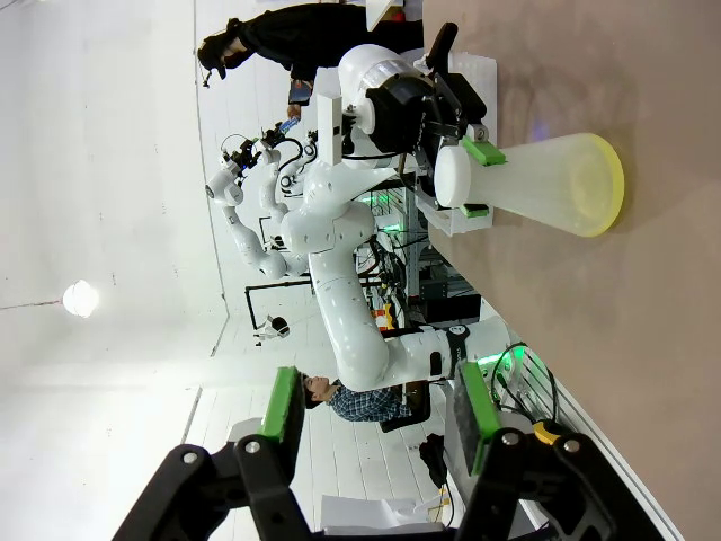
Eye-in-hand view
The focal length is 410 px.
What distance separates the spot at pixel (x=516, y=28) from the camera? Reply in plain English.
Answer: By my estimate, the spot at pixel (x=516, y=28) is 0.45 meters from the camera.
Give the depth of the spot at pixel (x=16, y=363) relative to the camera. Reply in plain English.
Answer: The spot at pixel (x=16, y=363) lies at roughly 3.81 meters from the camera.
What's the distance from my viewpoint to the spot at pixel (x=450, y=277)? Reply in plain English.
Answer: The image puts the spot at pixel (x=450, y=277) at a depth of 2.12 meters.
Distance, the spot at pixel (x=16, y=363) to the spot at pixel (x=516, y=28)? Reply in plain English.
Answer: The actual distance between the spot at pixel (x=16, y=363) and the spot at pixel (x=516, y=28) is close to 5.98 meters.
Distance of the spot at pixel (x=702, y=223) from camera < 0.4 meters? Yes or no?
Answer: Yes
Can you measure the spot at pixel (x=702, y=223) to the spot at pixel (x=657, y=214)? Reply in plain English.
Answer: The 3D distance between the spot at pixel (x=702, y=223) and the spot at pixel (x=657, y=214) comes to 0.05 meters.
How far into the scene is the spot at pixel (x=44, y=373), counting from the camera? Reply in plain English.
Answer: The camera sees the spot at pixel (x=44, y=373) at a depth of 3.72 meters.
